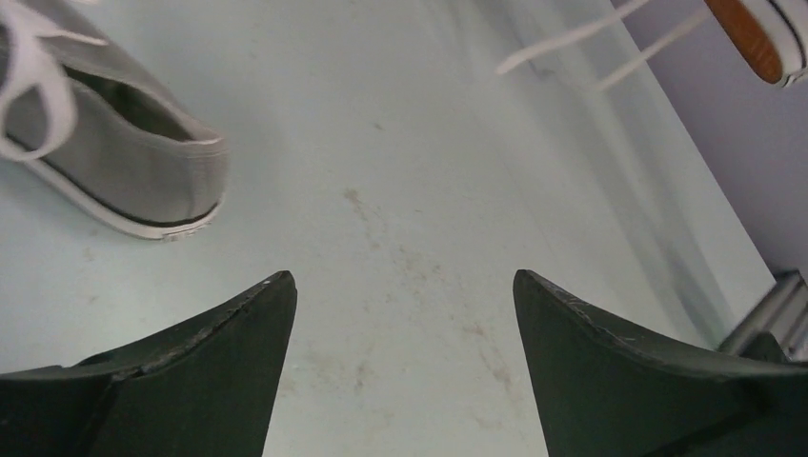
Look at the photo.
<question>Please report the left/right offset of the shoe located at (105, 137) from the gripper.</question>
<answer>5.4 in left</answer>
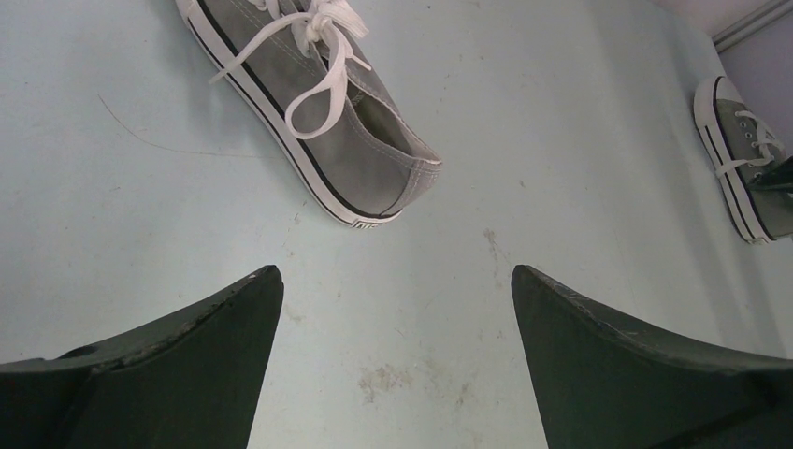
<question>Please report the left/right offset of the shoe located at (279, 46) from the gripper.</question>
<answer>2.7 in left</answer>
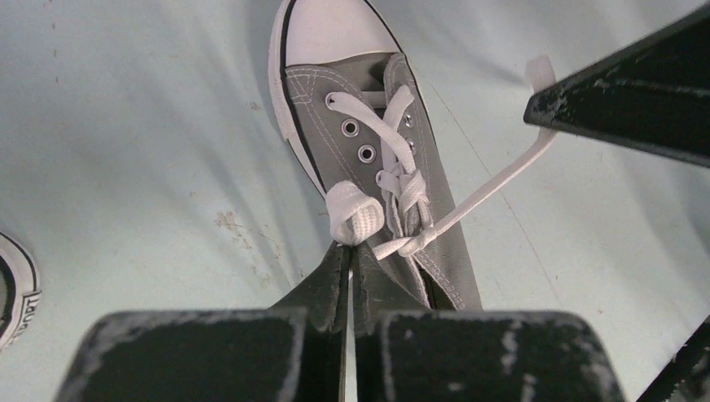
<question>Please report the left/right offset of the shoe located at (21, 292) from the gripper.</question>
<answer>5.7 in left</answer>
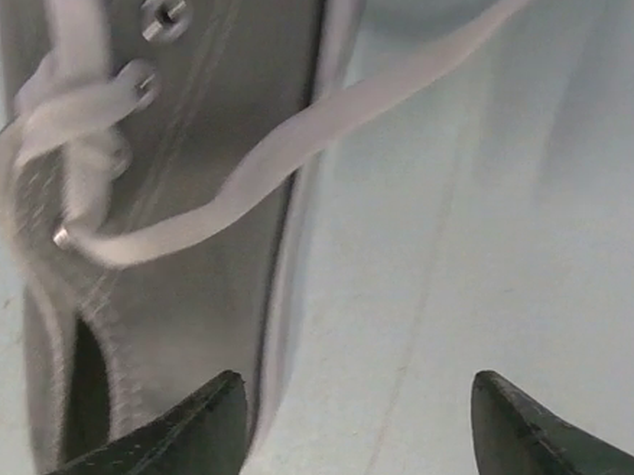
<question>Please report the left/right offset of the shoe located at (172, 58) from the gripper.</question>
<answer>1.6 in left</answer>
